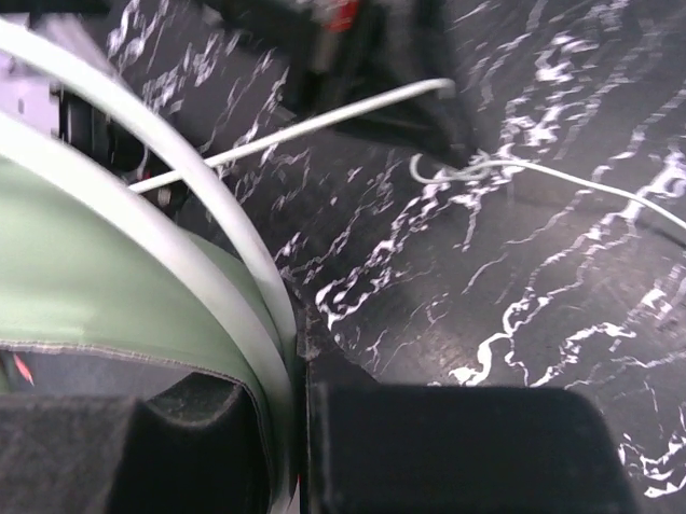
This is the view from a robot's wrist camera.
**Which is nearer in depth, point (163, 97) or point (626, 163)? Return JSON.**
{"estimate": "point (626, 163)"}

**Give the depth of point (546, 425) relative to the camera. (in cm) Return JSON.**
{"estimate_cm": 3.3}

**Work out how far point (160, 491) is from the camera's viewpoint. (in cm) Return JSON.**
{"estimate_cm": 4.6}

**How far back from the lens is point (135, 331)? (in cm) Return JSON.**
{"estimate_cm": 8.8}

